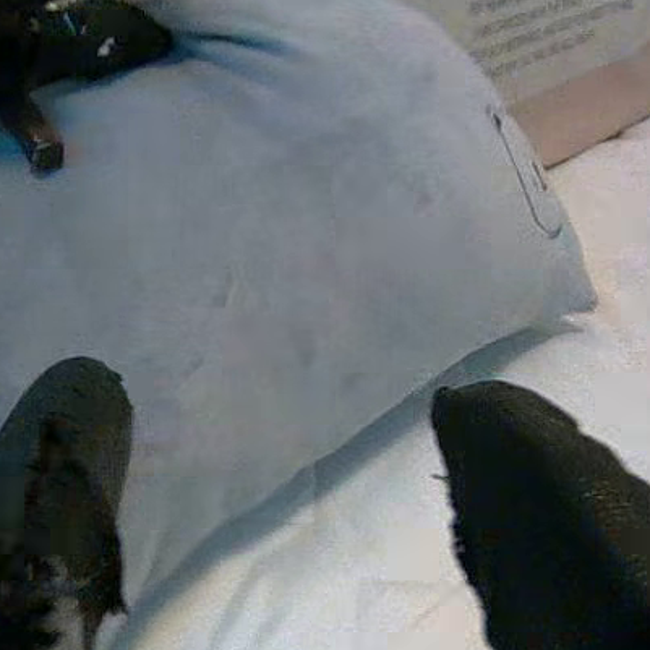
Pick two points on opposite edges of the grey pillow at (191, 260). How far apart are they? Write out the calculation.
Physical size ≈ 20.3 cm
Endpoints: (80, 85), (317, 458)
Size in pixels = √((317 − 80)² + (458 − 85)²) = 442 px
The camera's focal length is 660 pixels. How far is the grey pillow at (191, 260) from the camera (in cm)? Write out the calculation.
Depth = focal length × physical size / size in pixels = 660 × 20.3 / 442 = 30.3 cm
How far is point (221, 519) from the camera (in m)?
0.304
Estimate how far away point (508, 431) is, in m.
0.082
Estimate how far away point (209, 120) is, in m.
0.295
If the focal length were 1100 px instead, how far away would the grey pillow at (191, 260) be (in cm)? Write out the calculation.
Depth = focal length × physical size / size in pixels = 1100 × 20.3 / 442 = 50.5 cm
